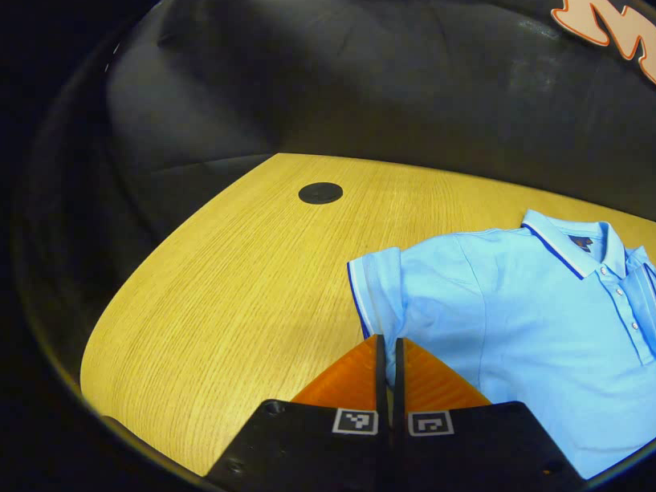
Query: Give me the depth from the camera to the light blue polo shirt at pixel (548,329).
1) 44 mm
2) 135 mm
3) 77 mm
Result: 2
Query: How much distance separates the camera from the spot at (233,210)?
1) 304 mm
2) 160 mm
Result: 1
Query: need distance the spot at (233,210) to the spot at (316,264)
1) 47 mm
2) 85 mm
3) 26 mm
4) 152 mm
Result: 4
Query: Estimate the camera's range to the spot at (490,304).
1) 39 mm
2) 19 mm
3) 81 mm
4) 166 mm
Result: 4
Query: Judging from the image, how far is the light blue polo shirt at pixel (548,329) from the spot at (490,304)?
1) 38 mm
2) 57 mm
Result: 2
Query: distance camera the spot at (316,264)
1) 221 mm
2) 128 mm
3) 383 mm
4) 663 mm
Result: 1
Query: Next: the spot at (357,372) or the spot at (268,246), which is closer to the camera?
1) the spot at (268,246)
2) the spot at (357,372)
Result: 2
